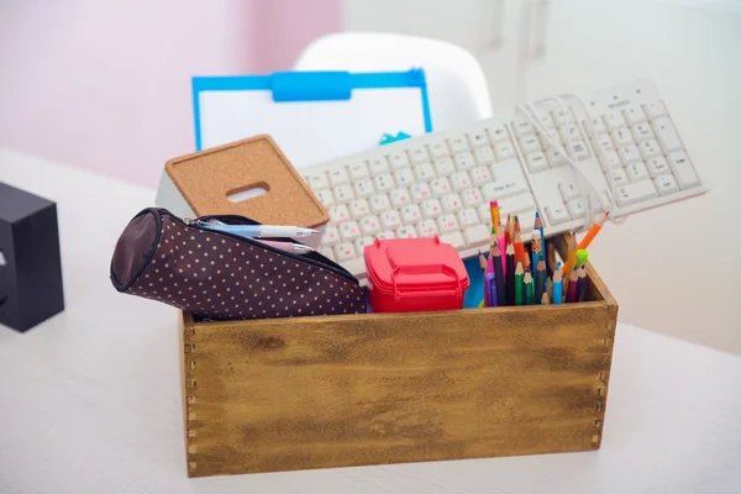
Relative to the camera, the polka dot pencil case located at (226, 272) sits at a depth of 1.02 m.
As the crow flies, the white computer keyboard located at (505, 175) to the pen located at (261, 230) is 0.26 m.
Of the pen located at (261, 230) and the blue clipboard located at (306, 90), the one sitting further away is the blue clipboard.
